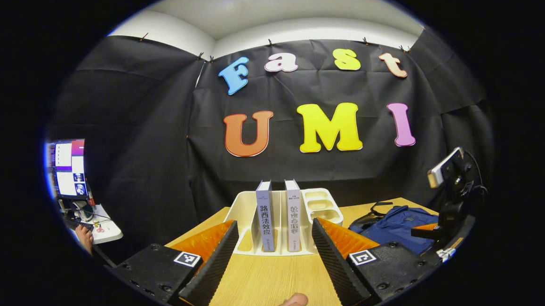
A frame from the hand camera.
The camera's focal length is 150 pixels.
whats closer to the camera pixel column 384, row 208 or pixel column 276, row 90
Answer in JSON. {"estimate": "pixel column 384, row 208"}
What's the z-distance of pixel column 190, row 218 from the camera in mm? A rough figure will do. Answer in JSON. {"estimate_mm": 765}
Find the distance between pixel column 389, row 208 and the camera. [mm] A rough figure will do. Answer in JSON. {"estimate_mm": 533}
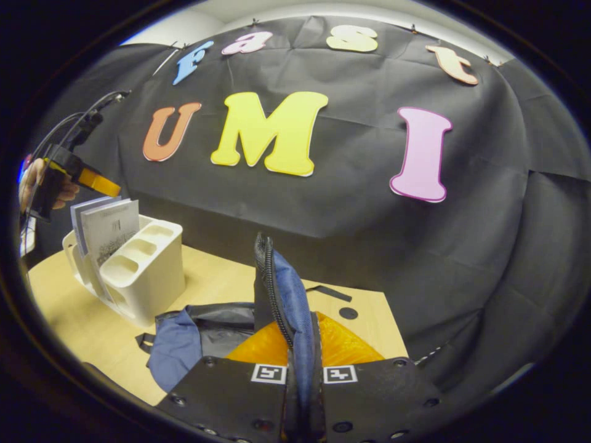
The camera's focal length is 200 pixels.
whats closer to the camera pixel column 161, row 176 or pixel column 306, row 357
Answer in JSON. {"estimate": "pixel column 306, row 357"}
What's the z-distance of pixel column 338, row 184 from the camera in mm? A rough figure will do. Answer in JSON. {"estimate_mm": 516}
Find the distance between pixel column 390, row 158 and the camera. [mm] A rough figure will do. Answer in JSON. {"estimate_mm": 459}
